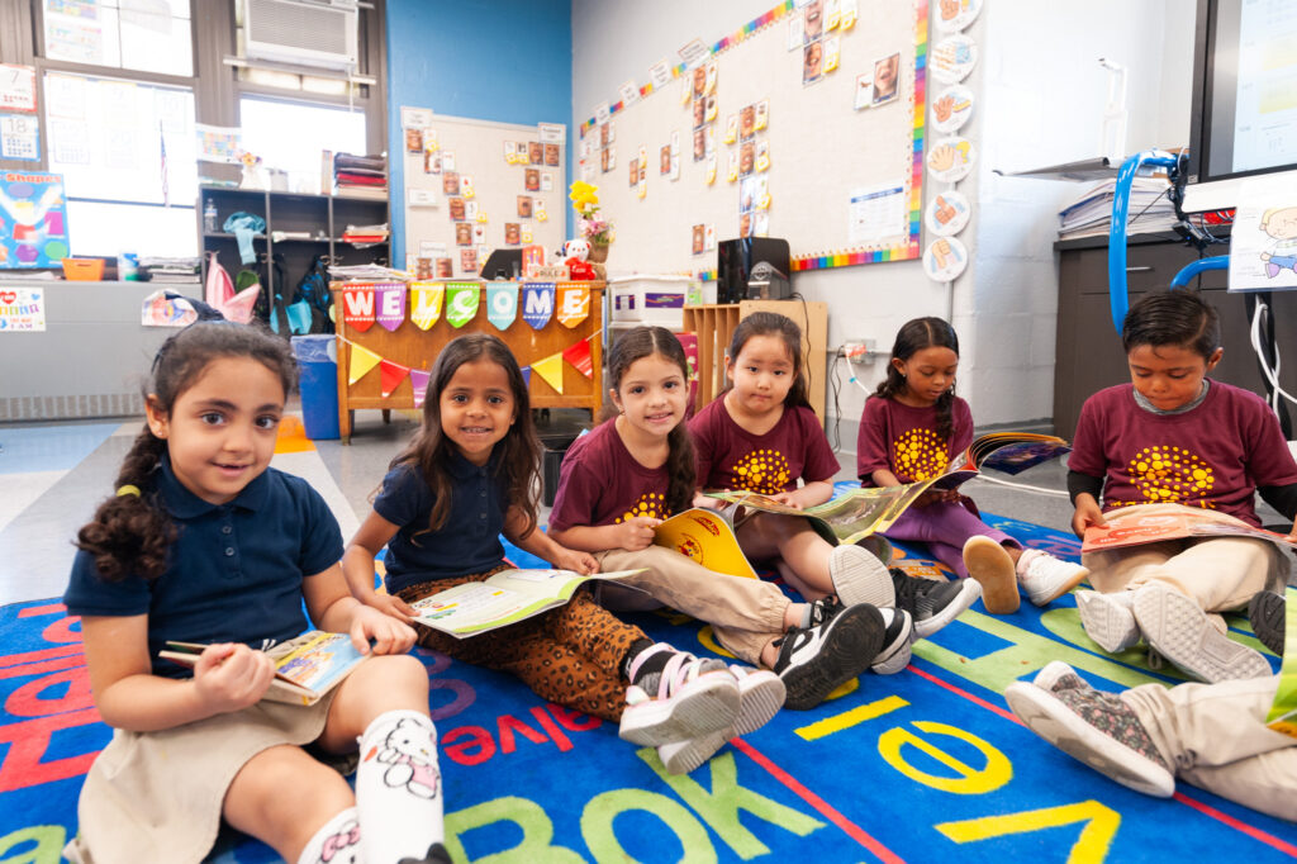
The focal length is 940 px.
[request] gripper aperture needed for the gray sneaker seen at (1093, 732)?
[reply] Approximately 3.1 inches
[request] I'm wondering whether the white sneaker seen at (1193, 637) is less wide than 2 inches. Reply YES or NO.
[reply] NO
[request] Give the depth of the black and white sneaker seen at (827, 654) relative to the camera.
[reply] Approximately 45.8 inches
